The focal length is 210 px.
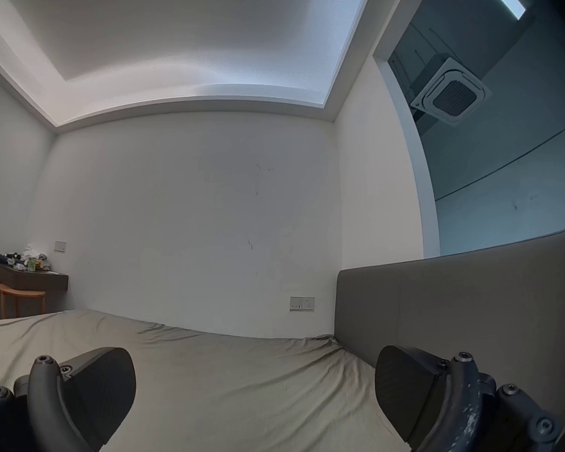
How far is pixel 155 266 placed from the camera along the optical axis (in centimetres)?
135.8

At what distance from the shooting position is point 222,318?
1344mm

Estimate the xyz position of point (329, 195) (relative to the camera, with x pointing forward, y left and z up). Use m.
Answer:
(1.690, -0.379, 0.249)

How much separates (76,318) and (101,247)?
0.643m

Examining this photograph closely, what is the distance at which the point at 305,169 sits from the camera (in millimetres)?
1720

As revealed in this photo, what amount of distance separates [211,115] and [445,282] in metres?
2.056

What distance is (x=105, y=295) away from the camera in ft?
4.021

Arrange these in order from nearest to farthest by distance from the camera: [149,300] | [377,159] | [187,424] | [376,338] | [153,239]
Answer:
1. [187,424]
2. [376,338]
3. [377,159]
4. [149,300]
5. [153,239]

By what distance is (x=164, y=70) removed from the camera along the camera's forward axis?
62.56 inches

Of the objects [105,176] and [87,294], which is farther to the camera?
[105,176]

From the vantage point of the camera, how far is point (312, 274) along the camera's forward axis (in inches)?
59.57

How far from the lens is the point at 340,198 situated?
169.8 centimetres

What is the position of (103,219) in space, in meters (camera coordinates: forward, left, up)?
(1.368, 1.491, 0.091)

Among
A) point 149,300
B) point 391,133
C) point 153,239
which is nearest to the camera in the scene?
point 391,133

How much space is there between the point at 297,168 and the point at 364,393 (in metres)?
1.565

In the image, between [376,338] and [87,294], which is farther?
[87,294]

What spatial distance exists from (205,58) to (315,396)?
8.495 ft

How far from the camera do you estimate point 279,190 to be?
1.637m

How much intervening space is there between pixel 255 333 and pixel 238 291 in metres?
0.325

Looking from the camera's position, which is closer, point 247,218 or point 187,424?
point 187,424

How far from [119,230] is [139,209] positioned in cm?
23.9

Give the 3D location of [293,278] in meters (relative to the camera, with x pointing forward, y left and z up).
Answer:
(1.487, -0.081, -0.372)

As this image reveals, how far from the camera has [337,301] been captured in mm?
1406
